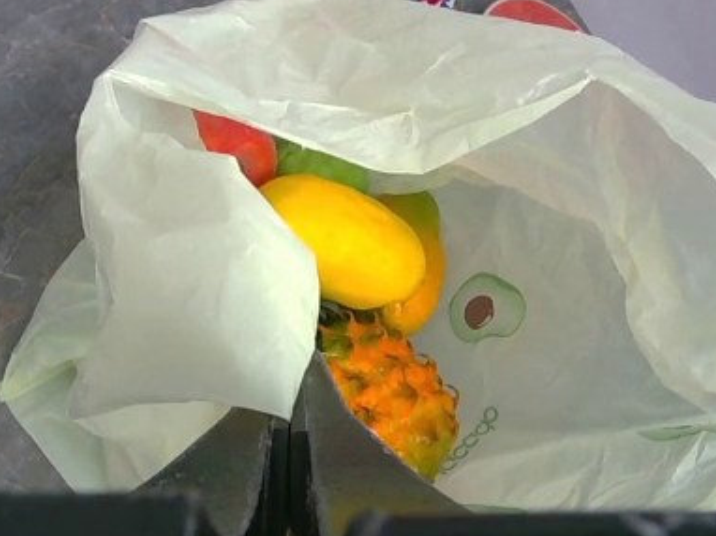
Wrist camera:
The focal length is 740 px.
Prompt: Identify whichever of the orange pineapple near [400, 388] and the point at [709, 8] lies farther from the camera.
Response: The point at [709, 8]

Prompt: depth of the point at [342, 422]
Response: 10.6cm

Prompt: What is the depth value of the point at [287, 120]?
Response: 21.2cm

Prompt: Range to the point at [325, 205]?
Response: 36.0cm

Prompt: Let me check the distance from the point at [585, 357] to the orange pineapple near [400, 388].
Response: 9.1cm

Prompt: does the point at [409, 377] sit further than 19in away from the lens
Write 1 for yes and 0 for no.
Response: 0

